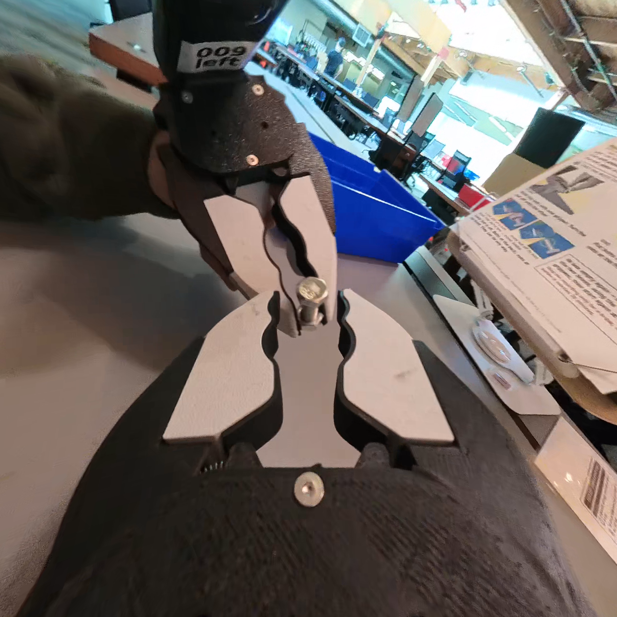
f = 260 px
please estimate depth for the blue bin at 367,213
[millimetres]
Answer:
Around 368 mm.
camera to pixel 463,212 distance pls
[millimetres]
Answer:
The camera is 1735 mm from pixel 463,212.
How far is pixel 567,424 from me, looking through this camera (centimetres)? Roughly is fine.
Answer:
40 cm from the camera.
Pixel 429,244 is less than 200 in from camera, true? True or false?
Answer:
true
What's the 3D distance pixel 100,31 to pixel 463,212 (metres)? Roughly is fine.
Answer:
approx 1.90 m
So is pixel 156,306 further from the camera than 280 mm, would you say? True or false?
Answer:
false
